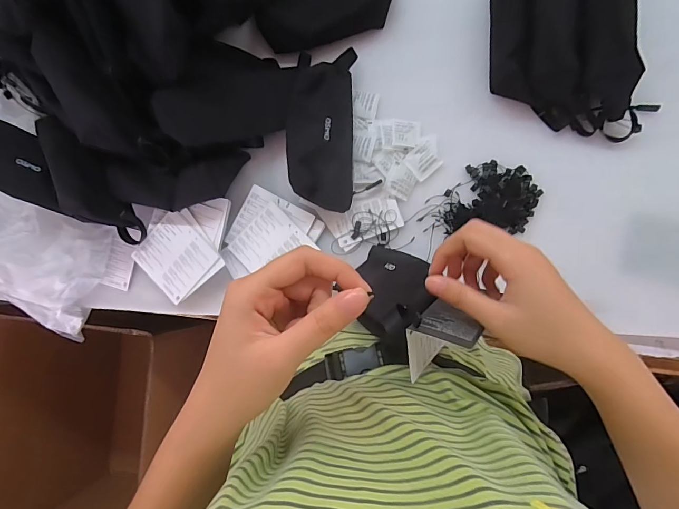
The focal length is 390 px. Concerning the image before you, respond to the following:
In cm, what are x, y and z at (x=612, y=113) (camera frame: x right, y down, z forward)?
(32.7, -16.9, 47.1)

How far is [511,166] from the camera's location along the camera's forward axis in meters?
0.50

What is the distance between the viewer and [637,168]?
1.557ft

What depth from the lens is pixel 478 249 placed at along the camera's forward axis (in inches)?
11.14

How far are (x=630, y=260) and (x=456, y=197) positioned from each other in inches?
8.51

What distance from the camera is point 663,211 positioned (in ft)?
1.51

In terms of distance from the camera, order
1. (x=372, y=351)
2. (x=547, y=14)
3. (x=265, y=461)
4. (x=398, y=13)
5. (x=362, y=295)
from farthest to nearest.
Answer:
(x=398, y=13)
(x=547, y=14)
(x=372, y=351)
(x=265, y=461)
(x=362, y=295)

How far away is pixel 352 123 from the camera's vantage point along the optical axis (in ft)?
1.71

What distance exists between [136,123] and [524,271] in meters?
0.47

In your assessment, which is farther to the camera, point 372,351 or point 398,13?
point 398,13

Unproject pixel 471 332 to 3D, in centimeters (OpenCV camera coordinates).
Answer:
(9.6, 5.7, 28.6)

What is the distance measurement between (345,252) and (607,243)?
1.054ft

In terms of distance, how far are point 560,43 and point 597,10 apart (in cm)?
4.3

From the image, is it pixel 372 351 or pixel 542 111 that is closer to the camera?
pixel 372 351

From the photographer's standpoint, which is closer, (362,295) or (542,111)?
(362,295)

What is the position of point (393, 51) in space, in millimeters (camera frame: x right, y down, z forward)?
(74, -278, 537)

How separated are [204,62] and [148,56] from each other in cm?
6.9

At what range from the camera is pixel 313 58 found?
1.770 feet

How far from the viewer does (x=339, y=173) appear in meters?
0.50

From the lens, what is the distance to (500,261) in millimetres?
273

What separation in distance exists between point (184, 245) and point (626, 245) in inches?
22.07

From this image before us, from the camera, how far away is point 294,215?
1.750 ft

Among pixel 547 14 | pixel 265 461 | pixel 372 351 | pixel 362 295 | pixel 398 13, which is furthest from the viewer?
pixel 398 13
